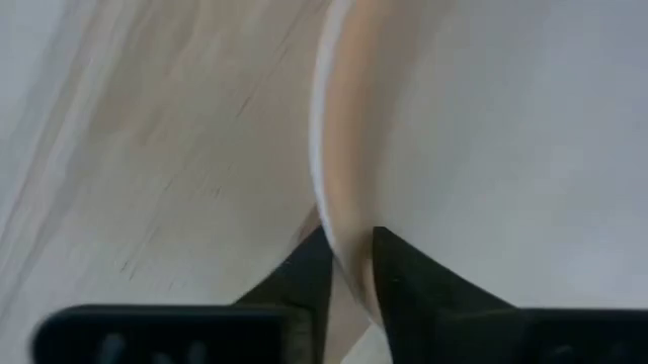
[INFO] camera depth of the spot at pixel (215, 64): 9.5 centimetres
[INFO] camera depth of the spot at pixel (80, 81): 9.3 centimetres
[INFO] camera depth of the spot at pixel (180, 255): 11.0 centimetres
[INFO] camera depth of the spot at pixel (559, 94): 10.2 centimetres
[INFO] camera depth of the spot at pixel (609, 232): 11.8 centimetres
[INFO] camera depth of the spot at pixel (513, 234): 11.4 centimetres
